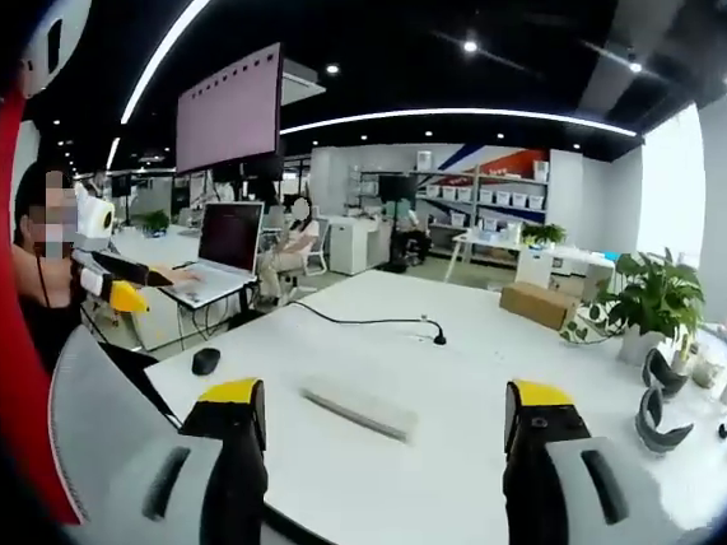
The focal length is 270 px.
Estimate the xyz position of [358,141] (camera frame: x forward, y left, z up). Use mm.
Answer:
(6249, 161, 3294)

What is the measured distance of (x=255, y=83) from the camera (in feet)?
1.963

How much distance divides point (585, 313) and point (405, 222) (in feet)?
14.132

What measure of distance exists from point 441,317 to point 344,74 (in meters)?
3.944

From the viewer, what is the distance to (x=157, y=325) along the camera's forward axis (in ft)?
5.575

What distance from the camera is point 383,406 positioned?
473mm

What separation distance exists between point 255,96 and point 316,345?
72.8cm

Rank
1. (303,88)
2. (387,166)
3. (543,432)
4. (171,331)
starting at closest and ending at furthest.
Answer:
1. (543,432)
2. (171,331)
3. (303,88)
4. (387,166)

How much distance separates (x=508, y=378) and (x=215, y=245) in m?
1.025

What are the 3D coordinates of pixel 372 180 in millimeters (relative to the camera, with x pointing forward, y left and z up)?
(6342, -205, 2266)

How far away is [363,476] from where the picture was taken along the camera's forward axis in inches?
12.38

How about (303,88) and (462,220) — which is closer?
(303,88)

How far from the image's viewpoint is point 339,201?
6502 mm

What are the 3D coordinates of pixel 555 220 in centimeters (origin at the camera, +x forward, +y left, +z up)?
(444.4, -394.2, 104.2)

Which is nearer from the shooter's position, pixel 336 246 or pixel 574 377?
pixel 574 377

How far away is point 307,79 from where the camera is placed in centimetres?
276.9

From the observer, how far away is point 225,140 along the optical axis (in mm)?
694

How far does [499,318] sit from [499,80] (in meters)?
3.732

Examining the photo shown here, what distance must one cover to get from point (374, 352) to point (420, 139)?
6468mm

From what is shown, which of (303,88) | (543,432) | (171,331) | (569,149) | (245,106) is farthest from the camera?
(569,149)

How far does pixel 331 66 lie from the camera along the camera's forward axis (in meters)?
2.883

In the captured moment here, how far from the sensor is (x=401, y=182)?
14.567 feet

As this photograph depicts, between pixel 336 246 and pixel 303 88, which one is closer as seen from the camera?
pixel 303 88
